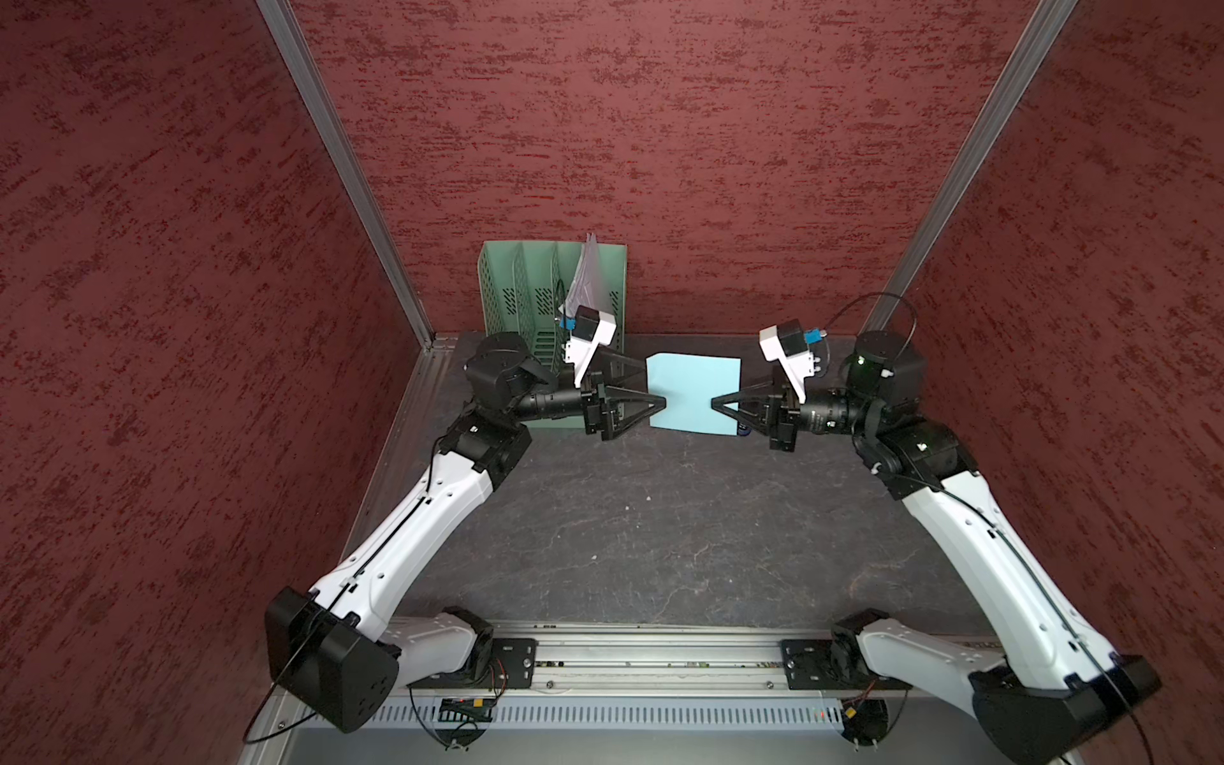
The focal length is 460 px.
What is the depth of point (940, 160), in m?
0.907
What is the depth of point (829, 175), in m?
0.930
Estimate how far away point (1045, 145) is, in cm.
74.8
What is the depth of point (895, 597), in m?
0.829
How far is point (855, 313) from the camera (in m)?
1.219
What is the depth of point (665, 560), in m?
0.868
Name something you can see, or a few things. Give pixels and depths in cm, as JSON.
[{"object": "aluminium base rail", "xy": [581, 658], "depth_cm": 77.7}]
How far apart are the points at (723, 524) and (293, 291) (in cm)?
87.5
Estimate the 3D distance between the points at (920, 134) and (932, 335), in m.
0.412
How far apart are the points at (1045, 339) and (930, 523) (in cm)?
50.7
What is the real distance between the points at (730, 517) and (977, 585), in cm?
50.9
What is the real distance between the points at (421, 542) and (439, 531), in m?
0.025
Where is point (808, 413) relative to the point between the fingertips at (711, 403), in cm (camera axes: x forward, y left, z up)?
-5.2, -10.4, -0.8
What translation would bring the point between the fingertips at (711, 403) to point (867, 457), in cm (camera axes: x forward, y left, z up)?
-9.4, -15.2, -5.3
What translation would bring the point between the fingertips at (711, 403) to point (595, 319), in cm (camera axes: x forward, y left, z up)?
-6.5, 14.6, 10.1
